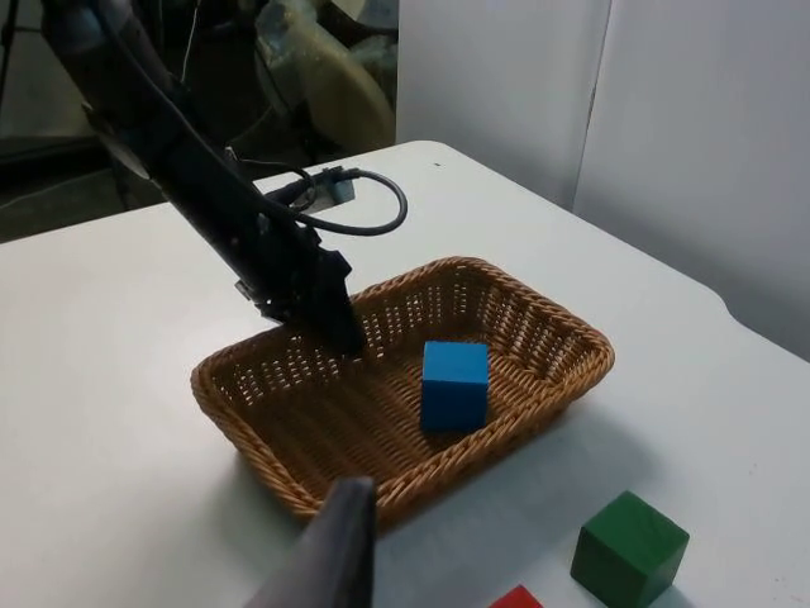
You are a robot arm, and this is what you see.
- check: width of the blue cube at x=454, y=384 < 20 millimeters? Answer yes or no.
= no
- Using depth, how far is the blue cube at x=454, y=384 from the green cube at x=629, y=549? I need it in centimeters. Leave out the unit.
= 17
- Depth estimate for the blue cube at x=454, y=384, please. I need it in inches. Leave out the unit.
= 23
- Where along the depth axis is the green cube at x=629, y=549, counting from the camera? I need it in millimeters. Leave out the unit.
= 479
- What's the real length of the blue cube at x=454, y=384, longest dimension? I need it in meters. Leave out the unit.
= 0.07
